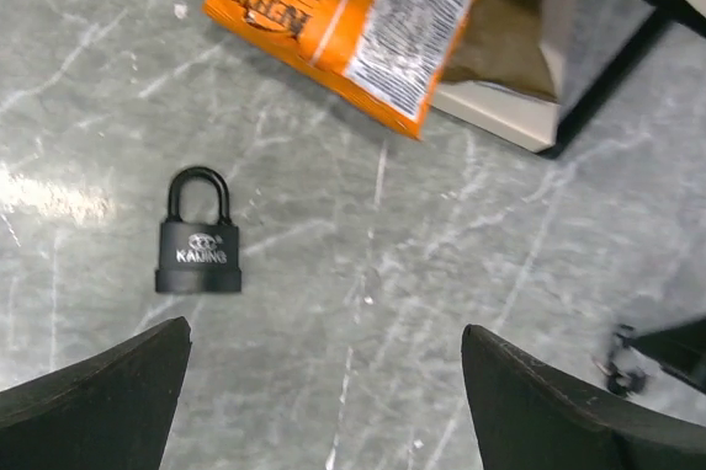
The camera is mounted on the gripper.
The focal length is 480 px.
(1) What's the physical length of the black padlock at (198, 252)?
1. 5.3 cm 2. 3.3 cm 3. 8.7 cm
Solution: 3
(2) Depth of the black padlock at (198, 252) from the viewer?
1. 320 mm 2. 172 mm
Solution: 1
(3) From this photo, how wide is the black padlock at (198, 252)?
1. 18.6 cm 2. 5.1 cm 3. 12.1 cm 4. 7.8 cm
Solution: 2
